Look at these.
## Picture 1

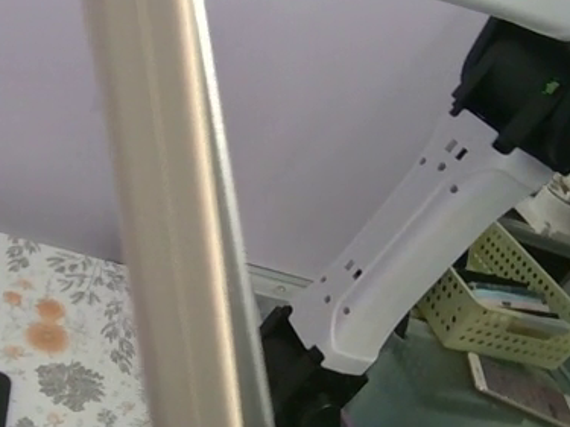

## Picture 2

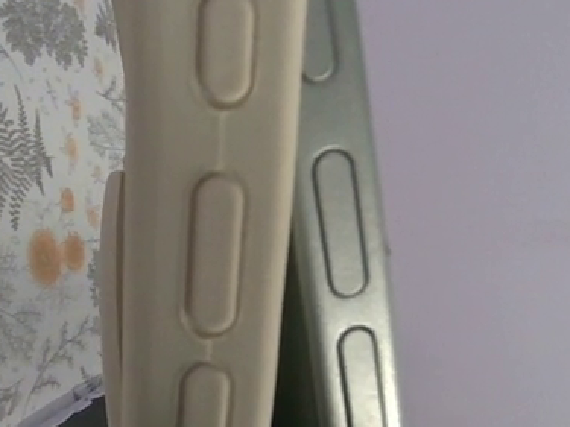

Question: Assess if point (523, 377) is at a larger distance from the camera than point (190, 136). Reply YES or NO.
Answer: YES.

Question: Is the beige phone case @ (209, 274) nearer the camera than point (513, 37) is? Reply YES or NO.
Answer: YES.

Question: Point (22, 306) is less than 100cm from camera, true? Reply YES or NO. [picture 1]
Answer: YES.

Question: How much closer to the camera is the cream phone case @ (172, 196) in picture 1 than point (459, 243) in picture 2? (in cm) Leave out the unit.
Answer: 66.2

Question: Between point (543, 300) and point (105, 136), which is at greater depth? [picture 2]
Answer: point (543, 300)

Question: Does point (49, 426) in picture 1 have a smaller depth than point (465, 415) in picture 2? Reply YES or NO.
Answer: YES.

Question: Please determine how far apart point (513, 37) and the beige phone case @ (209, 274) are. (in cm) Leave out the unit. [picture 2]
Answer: 73.2

